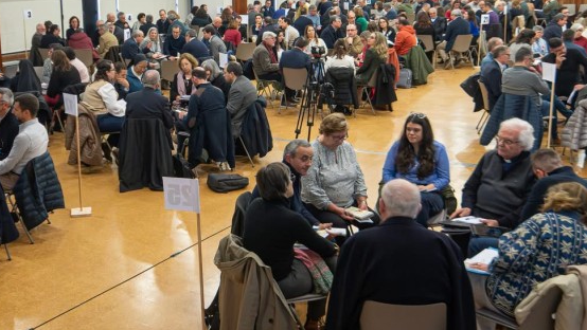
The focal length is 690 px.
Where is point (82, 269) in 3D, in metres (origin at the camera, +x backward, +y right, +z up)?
(-5.05, -1.58, -0.78)

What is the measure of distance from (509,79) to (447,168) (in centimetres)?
308

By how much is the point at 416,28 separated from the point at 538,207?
1028 centimetres

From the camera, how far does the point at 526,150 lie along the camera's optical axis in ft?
14.5

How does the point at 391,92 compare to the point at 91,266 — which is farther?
the point at 391,92

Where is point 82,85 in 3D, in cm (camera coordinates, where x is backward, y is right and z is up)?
(-819, -260, 98)

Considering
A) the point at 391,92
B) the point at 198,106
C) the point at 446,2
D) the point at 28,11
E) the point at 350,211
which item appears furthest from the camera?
the point at 446,2

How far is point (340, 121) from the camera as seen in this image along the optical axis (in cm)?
464

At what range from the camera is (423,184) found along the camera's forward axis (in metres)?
4.80

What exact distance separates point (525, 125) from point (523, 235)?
1061mm

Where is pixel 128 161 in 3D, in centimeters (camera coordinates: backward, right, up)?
(-672, -164, 3)

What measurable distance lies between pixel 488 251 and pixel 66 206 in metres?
3.89

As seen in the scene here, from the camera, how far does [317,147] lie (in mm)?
4664

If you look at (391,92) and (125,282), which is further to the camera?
(391,92)

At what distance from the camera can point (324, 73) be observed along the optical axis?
9846mm

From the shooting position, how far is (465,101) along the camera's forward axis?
11.2 metres

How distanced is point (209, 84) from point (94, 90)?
4.11ft

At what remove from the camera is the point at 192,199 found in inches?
148

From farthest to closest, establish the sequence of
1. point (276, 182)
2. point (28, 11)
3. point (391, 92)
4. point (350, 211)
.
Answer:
point (28, 11), point (391, 92), point (350, 211), point (276, 182)

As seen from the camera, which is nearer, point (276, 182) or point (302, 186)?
point (276, 182)

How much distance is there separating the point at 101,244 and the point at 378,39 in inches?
240

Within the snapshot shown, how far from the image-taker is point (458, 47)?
14.0m

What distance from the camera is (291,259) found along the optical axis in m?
3.74
